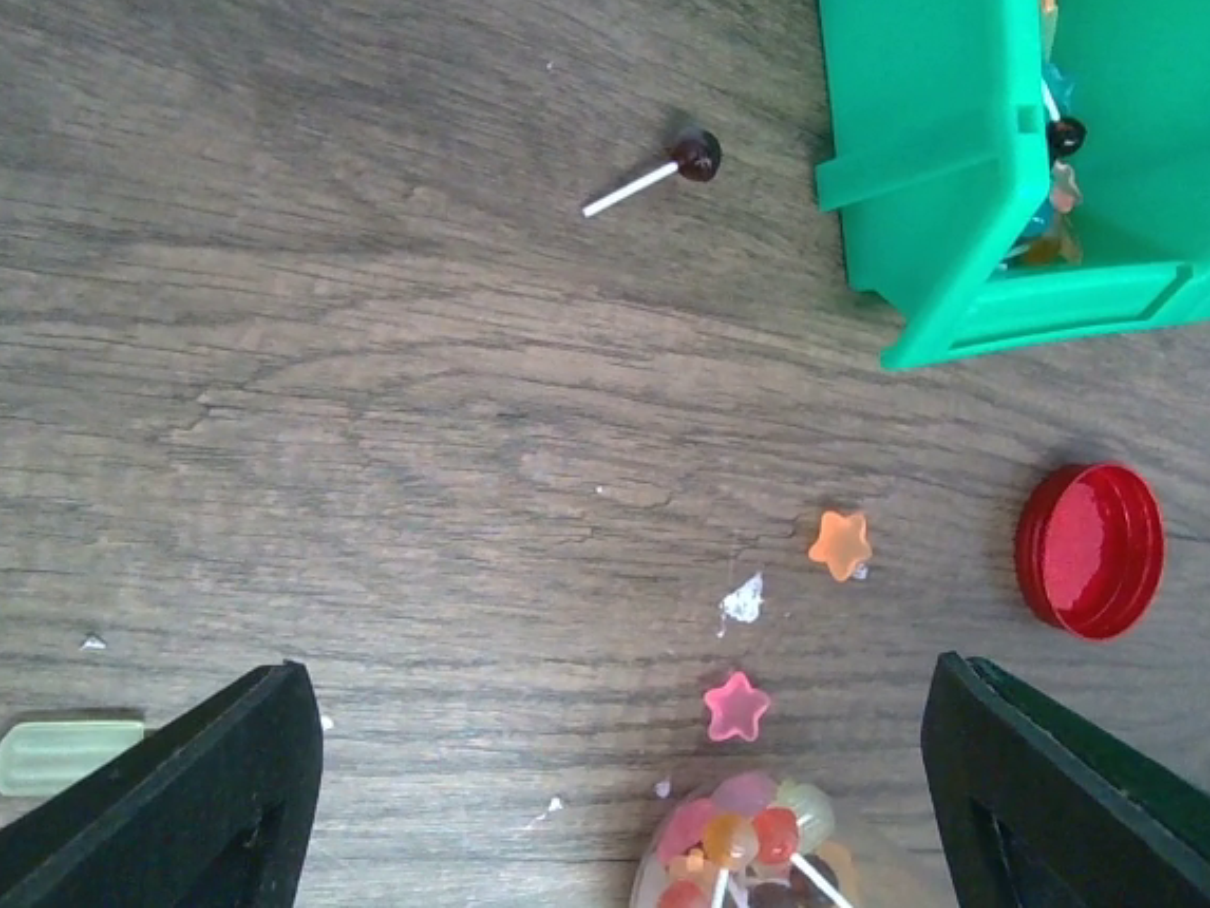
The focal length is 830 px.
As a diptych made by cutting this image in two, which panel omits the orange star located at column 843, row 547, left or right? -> left
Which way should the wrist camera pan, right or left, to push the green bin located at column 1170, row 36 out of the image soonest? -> left
